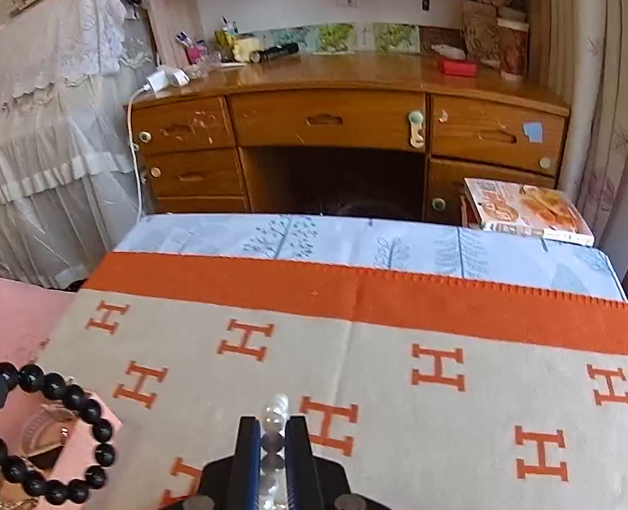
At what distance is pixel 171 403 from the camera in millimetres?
298

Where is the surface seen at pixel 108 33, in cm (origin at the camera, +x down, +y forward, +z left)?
(-74.4, 98.3, 60.9)

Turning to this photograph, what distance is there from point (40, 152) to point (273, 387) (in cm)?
124.3

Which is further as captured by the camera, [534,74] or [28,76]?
[28,76]

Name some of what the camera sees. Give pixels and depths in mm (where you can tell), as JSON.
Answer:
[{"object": "pearl bracelet", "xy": [273, 484]}, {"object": "orange-and-beige H-patterned blanket", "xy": [462, 435], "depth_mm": 256}]

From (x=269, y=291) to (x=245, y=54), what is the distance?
43.52 inches

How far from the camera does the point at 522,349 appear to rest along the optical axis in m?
0.312

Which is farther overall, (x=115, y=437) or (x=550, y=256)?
(x=550, y=256)

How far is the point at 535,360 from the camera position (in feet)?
0.992

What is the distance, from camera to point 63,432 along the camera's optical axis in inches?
9.85

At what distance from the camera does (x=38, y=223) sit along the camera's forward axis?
126.2cm

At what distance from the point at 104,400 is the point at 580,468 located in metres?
0.413

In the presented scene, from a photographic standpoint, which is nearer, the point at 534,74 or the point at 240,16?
the point at 534,74

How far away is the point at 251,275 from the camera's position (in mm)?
422

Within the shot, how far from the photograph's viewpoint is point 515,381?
0.288 m

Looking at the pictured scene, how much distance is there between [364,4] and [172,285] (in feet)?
4.016

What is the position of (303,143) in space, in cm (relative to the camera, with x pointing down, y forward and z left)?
(-28.8, 98.1, 2.3)

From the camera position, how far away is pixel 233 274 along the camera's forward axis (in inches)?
16.77
